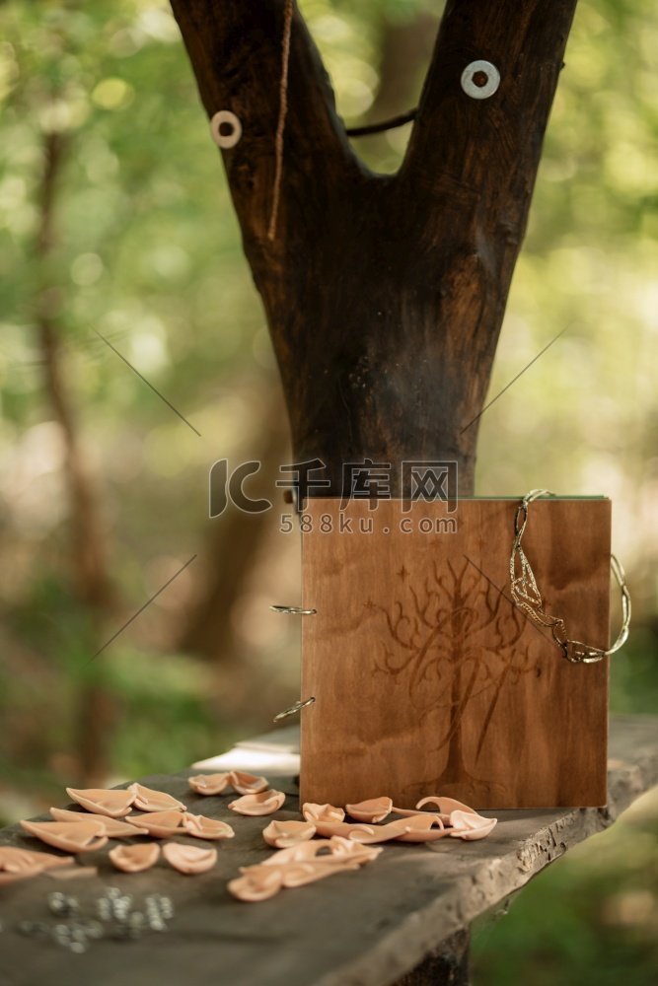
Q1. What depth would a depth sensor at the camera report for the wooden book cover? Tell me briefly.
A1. Approximately 40.8 inches.

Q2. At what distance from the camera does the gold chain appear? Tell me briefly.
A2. Looks like 40.7 inches.

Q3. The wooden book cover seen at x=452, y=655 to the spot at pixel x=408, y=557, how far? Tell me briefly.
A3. approx 2.9 inches

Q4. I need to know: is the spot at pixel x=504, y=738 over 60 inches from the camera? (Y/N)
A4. N

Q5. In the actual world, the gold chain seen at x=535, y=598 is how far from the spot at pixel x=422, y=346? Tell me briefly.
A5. Around 8.0 inches, point to point.

